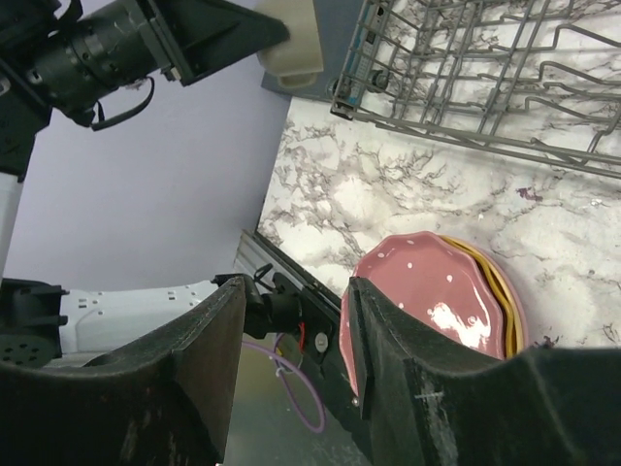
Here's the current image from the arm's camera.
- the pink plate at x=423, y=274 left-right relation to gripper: right
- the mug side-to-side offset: left by 0.9cm
